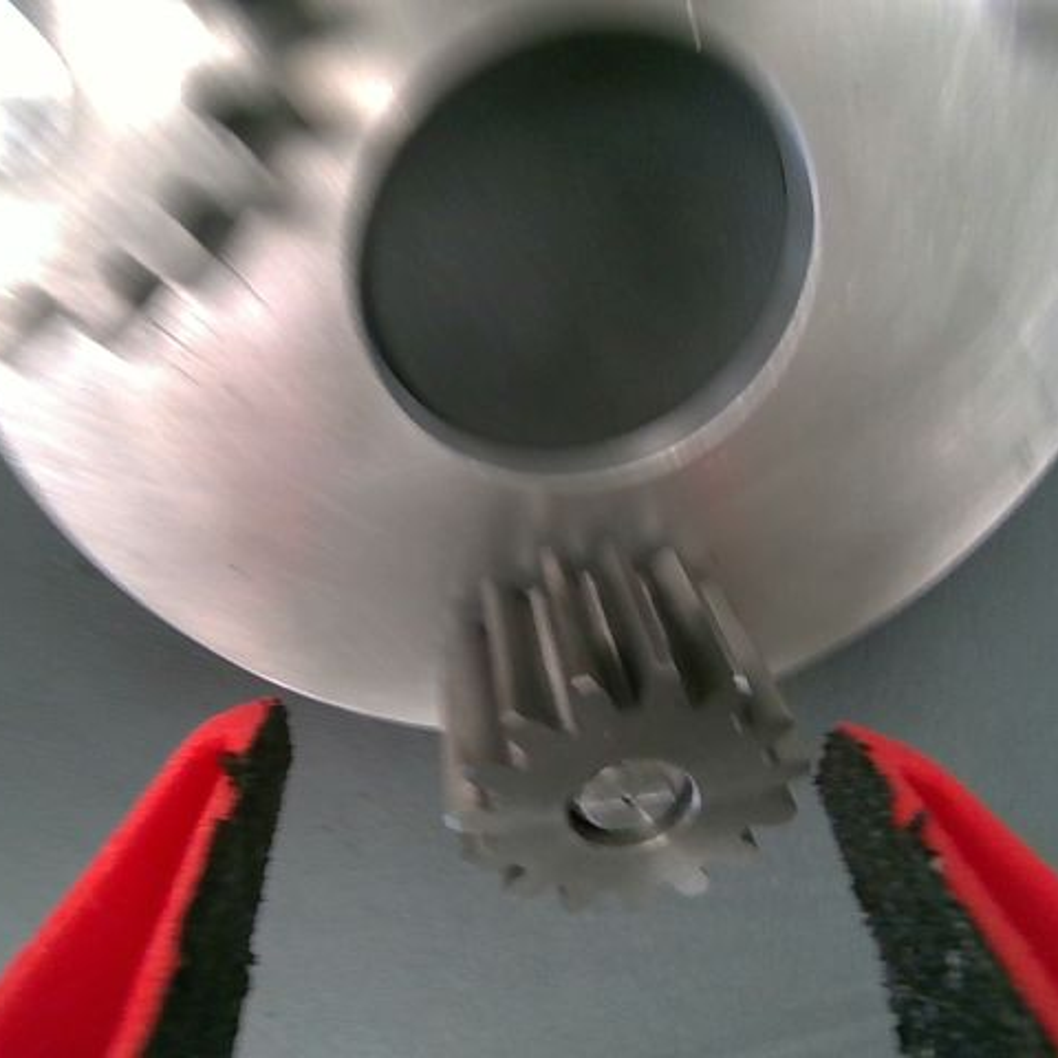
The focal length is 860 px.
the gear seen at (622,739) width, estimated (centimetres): 3.8
